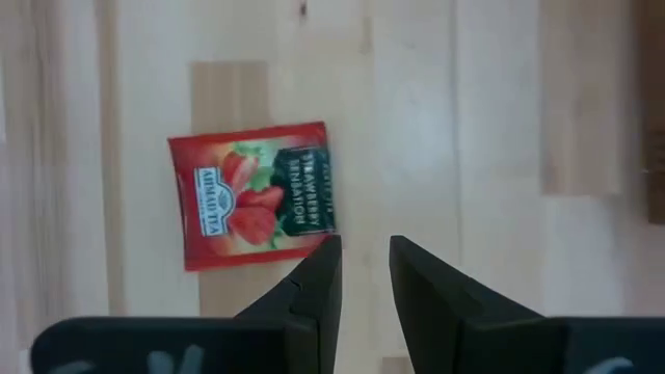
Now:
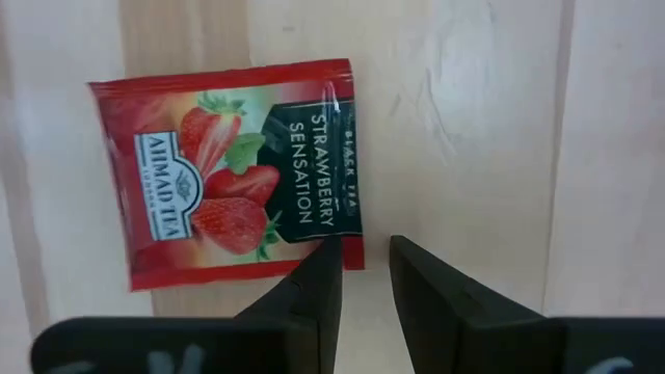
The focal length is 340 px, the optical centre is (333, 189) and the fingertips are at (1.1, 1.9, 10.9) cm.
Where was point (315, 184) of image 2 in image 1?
[305, 198]
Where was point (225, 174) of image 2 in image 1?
[250, 192]
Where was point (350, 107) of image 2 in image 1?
[326, 150]
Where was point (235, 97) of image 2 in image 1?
[256, 145]
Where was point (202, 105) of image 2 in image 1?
[235, 150]
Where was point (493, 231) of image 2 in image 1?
[422, 225]
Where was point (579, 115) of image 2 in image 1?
[471, 156]
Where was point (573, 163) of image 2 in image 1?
[469, 183]
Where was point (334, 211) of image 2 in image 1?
[318, 215]
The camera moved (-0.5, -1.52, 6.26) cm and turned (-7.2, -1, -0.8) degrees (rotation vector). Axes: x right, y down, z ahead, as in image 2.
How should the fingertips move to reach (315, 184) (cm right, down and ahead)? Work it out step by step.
In image 1: (305, 198)
Lens distortion: small
Without the rotation = (305, 198) rotated by (7.2, 1, 0.8) degrees = (311, 155)
Parallax in y = 155 - 184 = -29 px
Pixels from centre = 155 - 189 = -34 px
Depth = (focal length * move down - pixels from centre * move ahead) / parallax = (340 * (-1.52) - (-34) * 6.26) / (-29) = (-516.8 - (-212.84)) / (-29) = -303.96 / (-29) = 10.5 cm
Right of the camera = (x - centre x) * depth / focal length = (315 - 333) * 10.5 / 340 = -0.6 cm
Down from the camera = (y - centre y) * depth / focal length = (184 - 189) * 10.5 / 340 = -0.2 cm
From the fingertips = (right, down, depth) - fingertips = (-0.6, -0.2, 10.5) - (1.1, 1.9, 10.9) = (-1.7, -2.1, -0.4) cm
Between the fingers? no
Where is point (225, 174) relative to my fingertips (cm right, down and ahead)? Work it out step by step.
In image 1: (250, 192)
Lens distortion: small
Without the rotation = (250, 192) rotated by (7.2, 1, 0.8) degrees = (256, 148)
Parallax in x = 256 - 225 = 31 px
Pixels from centre = 256 - 333 = -77 px
Depth = (focal length * move right - pixels from centre * move ahead) / parallax = (340 * (-0.5) - (-77) * 6.26) / 31 = (-170 - (-482.02)) / 31 = 312.02 / 31 = 10.1 cm
Right of the camera = (x - centre x) * depth / focal length = (225 - 333) * 10.1 / 340 = -3.2 cm
Down from the camera = (y - centre y) * depth / focal length = (174 - 189) * 10.1 / 340 = -0.4 cm
From the fingertips = (right, down, depth) - fingertips = (-3.2, -0.4, 10.1) - (1.1, 1.9, 10.9) = (-4.3, -2.3, -0.8) cm
Between the fingers? no
